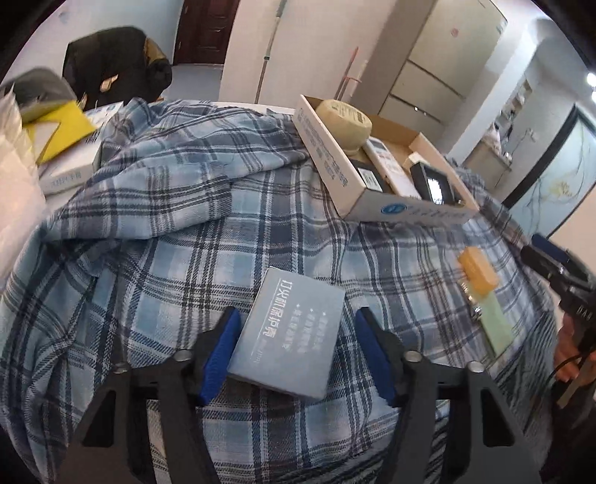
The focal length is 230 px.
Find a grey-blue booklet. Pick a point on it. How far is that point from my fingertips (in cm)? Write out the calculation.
Where the fingertips would meet: at (297, 311), depth ≈ 13.1 cm
Grey-blue booklet: at (288, 337), depth ≈ 10.3 cm
Ahead = object depth − fingertip depth = 10.3 − 13.1 = -2.8 cm
Right of the fingertips ≈ -0.4 cm
Down from the fingertips ≈ 0.6 cm
Straight-line distance = √(ahead² + right² + down²) = √((-2.8)² + (-0.4)² + 0.6²) = 2.9 cm
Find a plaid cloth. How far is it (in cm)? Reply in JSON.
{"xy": [167, 231], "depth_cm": 12.9}
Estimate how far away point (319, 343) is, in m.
0.103
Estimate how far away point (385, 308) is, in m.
0.156
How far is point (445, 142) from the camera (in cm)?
138.7
